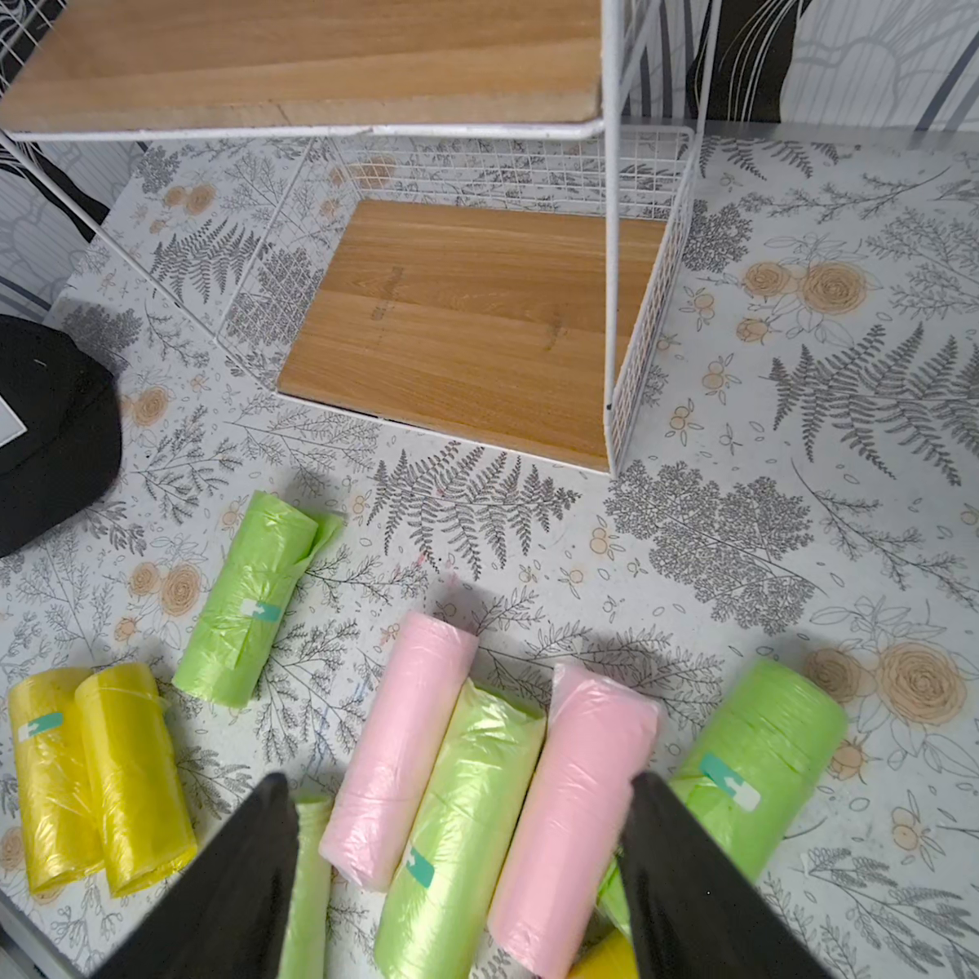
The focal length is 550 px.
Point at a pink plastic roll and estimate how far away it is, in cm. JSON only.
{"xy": [431, 657], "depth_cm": 32.8}
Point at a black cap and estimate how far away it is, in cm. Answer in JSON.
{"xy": [6, 399], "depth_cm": 48.6}
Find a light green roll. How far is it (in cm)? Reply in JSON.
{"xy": [757, 759], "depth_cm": 26.5}
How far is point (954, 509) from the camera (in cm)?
31.2
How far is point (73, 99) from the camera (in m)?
0.242
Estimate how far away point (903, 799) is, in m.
0.279
